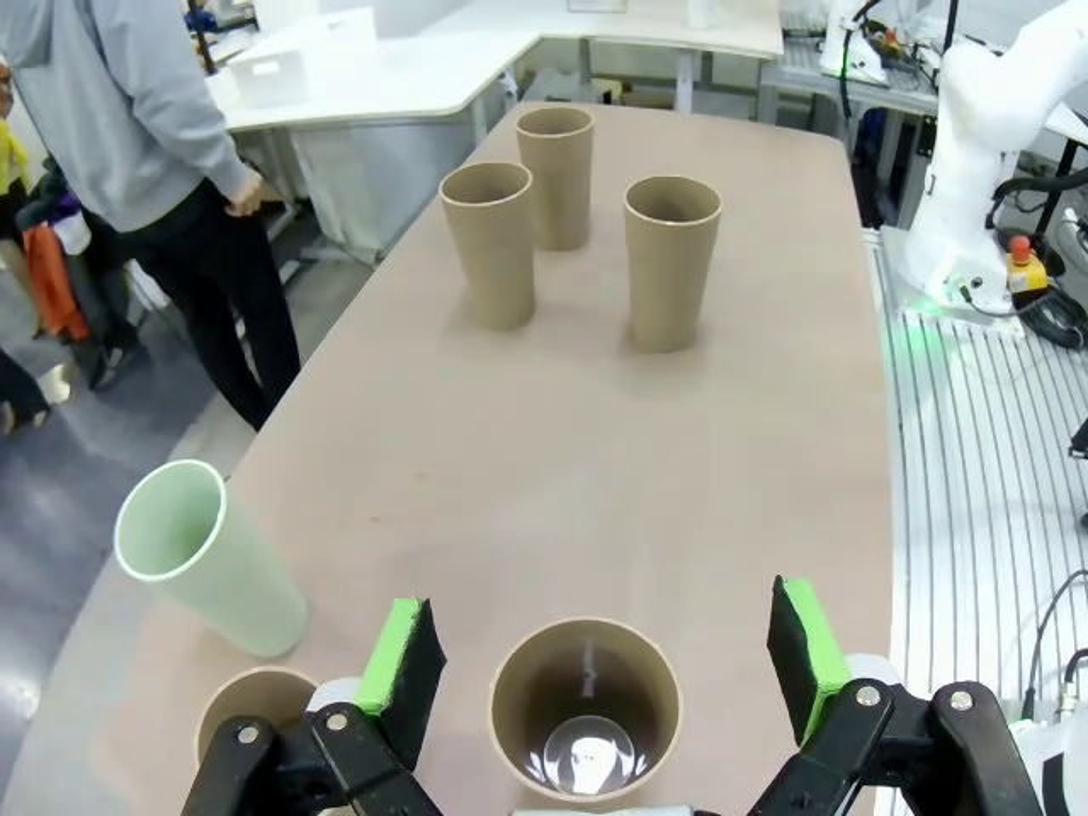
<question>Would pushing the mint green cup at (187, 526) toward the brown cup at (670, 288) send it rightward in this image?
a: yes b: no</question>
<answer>a</answer>
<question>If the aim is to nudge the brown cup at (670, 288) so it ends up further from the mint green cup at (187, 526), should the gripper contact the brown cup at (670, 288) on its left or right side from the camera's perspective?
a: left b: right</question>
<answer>a</answer>
